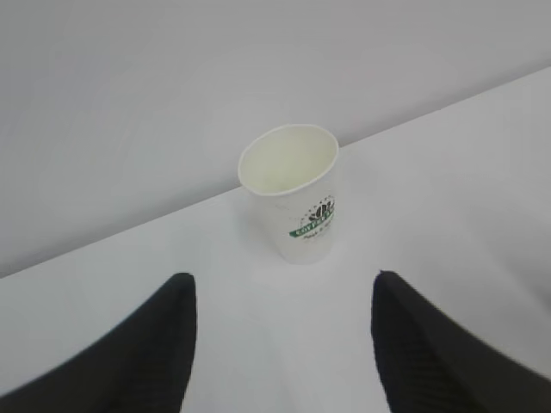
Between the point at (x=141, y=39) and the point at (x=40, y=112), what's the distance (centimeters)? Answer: Roughly 11.6 cm
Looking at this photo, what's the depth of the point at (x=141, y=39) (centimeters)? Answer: Roughly 37.8 cm
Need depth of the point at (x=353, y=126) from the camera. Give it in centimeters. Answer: Roughly 54.5 cm
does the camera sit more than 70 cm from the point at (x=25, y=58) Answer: No
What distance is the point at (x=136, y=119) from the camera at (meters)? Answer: Roughly 0.430 m
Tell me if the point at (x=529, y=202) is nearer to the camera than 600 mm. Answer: Yes
